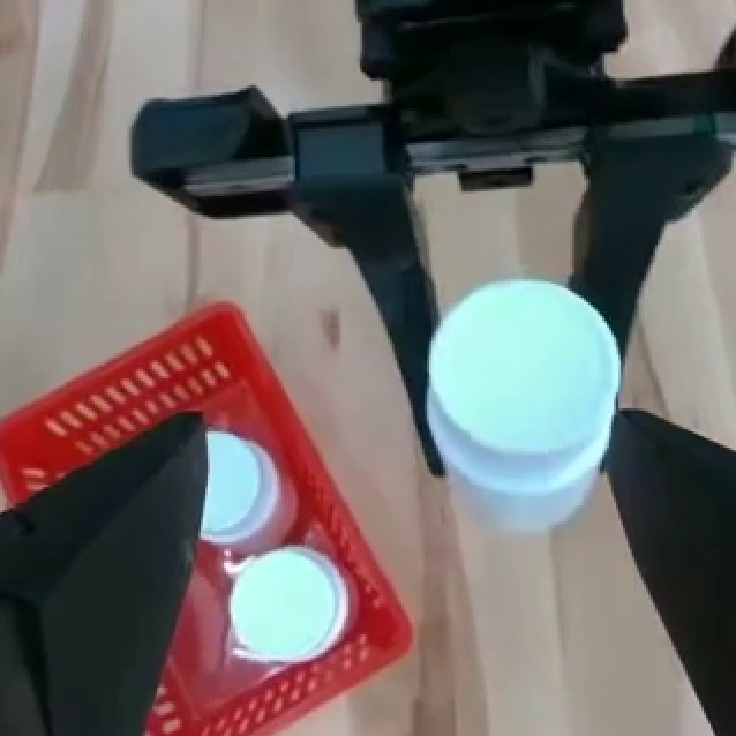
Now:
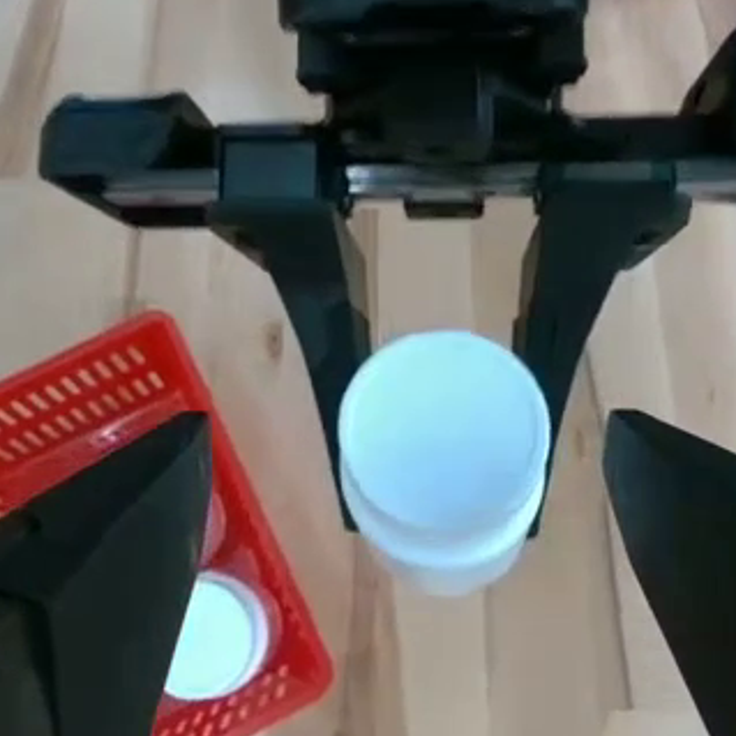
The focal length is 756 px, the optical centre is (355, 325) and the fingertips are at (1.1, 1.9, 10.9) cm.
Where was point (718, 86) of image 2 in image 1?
out of view
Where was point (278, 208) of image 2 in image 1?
[350, 185]
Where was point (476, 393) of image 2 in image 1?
[547, 334]
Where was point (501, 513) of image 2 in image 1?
[576, 439]
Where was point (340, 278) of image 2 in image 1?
[410, 245]
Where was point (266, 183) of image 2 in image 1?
[338, 163]
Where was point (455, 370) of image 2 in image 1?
[530, 313]
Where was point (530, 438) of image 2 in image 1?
[600, 371]
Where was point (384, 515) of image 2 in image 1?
[474, 444]
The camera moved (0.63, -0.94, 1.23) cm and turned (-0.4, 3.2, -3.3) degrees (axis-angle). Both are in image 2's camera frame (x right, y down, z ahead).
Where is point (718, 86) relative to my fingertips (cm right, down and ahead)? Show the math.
In image 1: out of view, so can't triangulate
Estimated depth ~ 15.4 cm
Right of the camera = (x - centre x) * depth / focal length = (718 - 355) * 15.4 / 756 = 7.4 cm
Down from the camera = (y - centre y) * depth / focal length = (86 - 325) * 15.4 / 756 = -4.9 cm
From the fingertips = (right, down, depth) - fingertips = (7.4, -4.9, 15.4) - (1.1, 1.9, 10.9) = (6.3, -6.8, 4.5) cm
Would closing now pinch that exact spot? no
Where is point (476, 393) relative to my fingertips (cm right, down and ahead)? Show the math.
In image 1: (547, 334)
Lens distortion: small
Corrected for the turn = (547, 334) rotated by (0.4, -3.2, 3.3) degrees = (502, 338)
Disparity in y = 338 - 393 = -55 px
Pixels from centre = 338 - 325 = 13 px
Depth = (focal length * move down - pixels from centre * move ahead) / disparity = (756 * (-0.94) - 13 * 1.23) / (-55) = (-710.64 - 15.99) / (-55) = -726.63 / (-55) = 13.2 cm
Right of the camera = (x - centre x) * depth / focal length = (476 - 355) * 13.2 / 756 = 2.1 cm
Down from the camera = (y - centre y) * depth / focal length = (393 - 325) * 13.2 / 756 = 1.2 cm
From the fingertips = (right, down, depth) - fingertips = (2.1, 1.2, 13.2) - (1.1, 1.9, 10.9) = (1.0, -0.7, 2.3) cm
Would closing now pinch that exact spot? no
